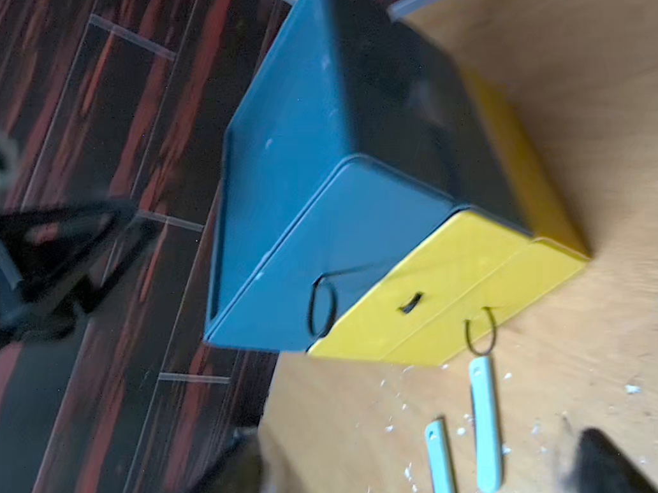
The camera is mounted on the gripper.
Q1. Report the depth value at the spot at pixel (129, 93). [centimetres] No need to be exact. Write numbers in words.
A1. Seventy centimetres.

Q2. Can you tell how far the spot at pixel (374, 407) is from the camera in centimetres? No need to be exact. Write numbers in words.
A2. Fifty centimetres.

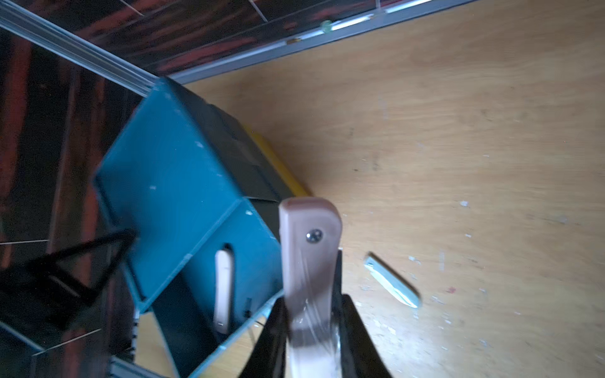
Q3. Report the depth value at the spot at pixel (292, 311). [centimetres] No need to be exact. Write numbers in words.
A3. Eight centimetres.

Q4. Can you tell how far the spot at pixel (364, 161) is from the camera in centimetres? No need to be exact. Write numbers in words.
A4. Thirty-nine centimetres.

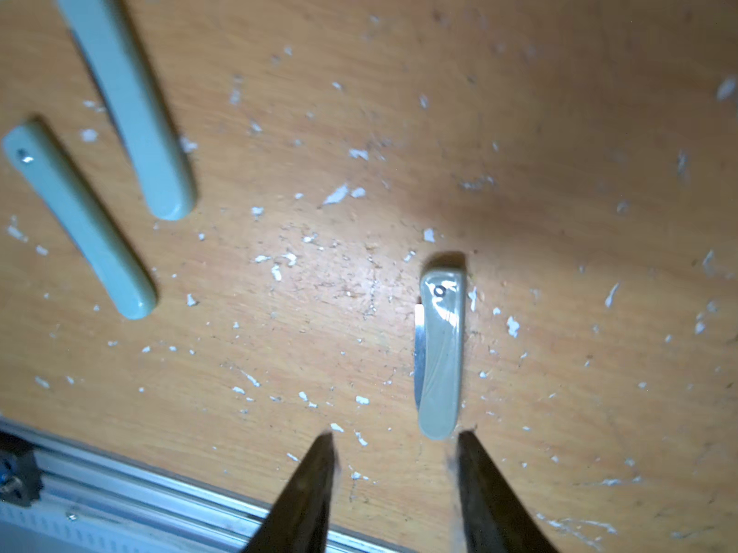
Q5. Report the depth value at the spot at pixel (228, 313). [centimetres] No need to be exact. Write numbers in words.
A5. Eighteen centimetres.

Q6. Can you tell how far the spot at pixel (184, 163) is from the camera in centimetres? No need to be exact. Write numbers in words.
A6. Fifteen centimetres.

